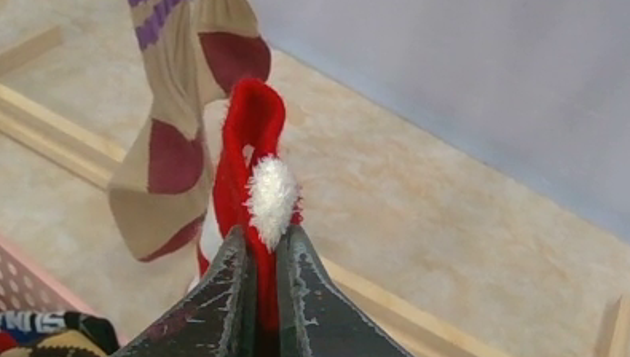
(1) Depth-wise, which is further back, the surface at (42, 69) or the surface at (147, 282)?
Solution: The surface at (42, 69) is farther.
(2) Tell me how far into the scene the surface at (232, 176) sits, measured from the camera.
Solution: 15.0 cm from the camera.
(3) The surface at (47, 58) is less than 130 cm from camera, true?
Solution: yep
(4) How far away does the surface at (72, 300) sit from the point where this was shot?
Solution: It's 38.5 cm away.
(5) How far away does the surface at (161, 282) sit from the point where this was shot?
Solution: It's 50.9 cm away.
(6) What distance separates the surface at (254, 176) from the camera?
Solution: Looks like 14.2 cm.
